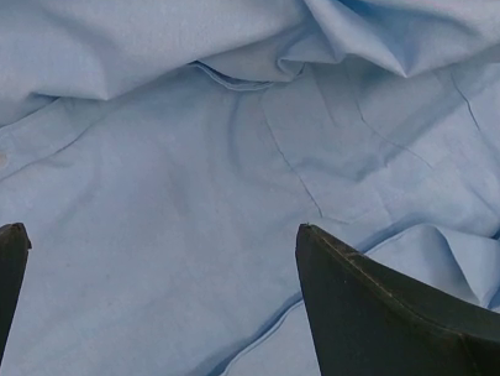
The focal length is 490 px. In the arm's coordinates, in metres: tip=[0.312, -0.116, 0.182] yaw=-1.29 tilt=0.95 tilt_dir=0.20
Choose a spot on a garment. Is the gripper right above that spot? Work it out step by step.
Garment: at (164, 102)
Going straight down, the gripper lands at: (143, 223)
Offset right in the image: about 0.014 m
Offset up in the image: about 0.077 m
Image right, in the arm's axes = (cos(yaw), sin(yaw)) = (cos(-1.29), sin(-1.29)) = (0.277, -0.961)
Image up, in the arm's axes = (-sin(yaw), cos(yaw)) = (0.961, 0.277)
Move = offset right * image right + offset up * image up = 0.014 * (0.277, -0.961) + 0.077 * (0.961, 0.277) = (0.078, 0.008) m
Target = tip + move = (0.312, -0.116) + (0.078, 0.008) = (0.390, -0.108) m
Distance to move = sqrt(0.078^2 + 0.008^2) = 0.078 m
Lined up (within 0.02 m)? 0.078 >= 0.02, so no
